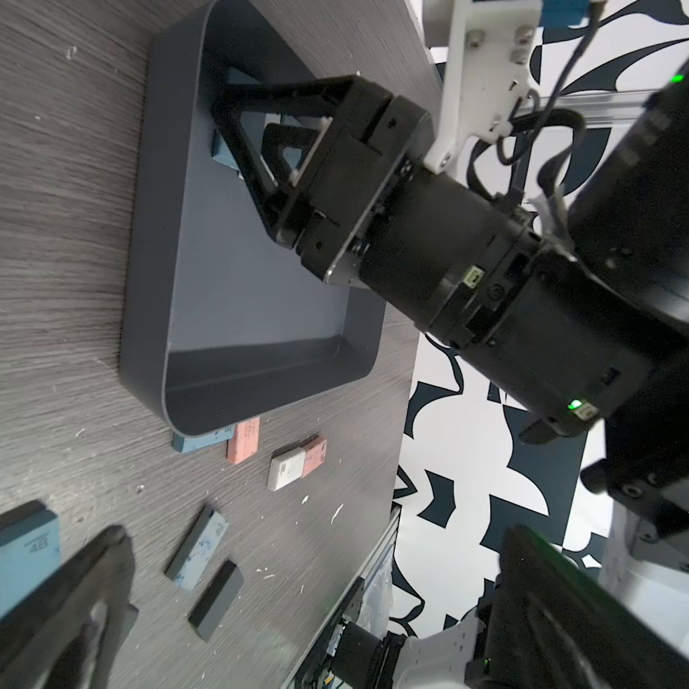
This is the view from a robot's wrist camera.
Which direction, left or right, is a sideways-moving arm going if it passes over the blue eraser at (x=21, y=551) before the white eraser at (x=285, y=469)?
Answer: right
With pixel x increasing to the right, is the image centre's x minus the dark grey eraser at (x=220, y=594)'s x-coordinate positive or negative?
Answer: positive
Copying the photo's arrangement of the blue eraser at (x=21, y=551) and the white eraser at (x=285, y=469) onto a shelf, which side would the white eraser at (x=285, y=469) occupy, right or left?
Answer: right
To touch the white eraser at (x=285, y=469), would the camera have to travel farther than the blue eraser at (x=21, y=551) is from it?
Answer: yes
